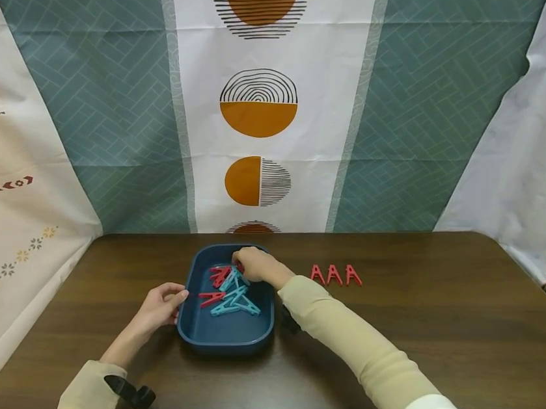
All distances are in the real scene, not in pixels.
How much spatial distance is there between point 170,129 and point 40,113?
0.228 m

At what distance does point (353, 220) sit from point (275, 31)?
494mm

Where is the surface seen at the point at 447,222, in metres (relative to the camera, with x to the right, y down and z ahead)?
(0.413, 0.047, 0.775)

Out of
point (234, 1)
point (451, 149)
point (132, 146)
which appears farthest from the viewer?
point (451, 149)

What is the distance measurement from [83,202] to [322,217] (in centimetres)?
56.2

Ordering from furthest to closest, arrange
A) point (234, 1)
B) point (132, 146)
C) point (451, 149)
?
point (451, 149) > point (132, 146) > point (234, 1)

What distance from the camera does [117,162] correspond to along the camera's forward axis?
60.9 centimetres

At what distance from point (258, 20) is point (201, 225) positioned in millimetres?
515

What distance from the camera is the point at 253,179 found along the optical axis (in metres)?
0.685

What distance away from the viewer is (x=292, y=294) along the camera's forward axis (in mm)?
477

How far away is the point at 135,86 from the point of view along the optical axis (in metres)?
0.532

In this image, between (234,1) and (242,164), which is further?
(242,164)

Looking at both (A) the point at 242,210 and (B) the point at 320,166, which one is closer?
(B) the point at 320,166

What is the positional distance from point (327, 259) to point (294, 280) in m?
0.265

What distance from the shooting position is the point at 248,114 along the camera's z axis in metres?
0.603

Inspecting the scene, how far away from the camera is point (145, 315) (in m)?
0.471

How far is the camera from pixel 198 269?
25.61 inches

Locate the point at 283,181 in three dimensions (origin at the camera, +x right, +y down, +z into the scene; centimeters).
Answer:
(2.3, -5.9, 69.3)

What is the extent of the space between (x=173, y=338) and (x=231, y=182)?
36.4cm

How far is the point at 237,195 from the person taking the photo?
28.21 inches

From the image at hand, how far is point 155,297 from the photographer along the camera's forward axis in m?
0.514

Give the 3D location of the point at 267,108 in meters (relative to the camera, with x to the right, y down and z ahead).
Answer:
(-0.010, -0.209, 0.596)

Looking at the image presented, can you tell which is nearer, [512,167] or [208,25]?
[208,25]
